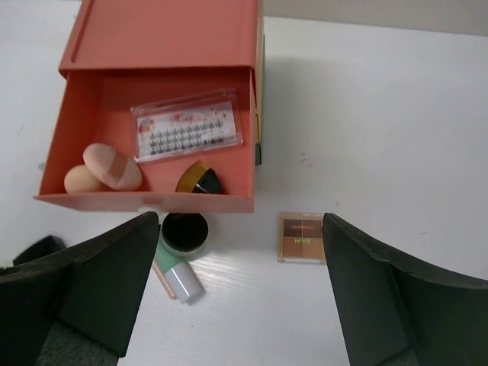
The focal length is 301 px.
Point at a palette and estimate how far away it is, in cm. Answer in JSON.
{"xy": [301, 237], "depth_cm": 41.4}
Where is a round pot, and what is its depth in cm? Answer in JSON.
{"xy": [184, 232], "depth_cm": 39.8}
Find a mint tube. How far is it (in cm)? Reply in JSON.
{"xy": [177, 275], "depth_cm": 38.9}
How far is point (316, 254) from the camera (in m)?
0.404
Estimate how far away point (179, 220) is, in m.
0.405
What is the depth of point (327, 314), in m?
0.383
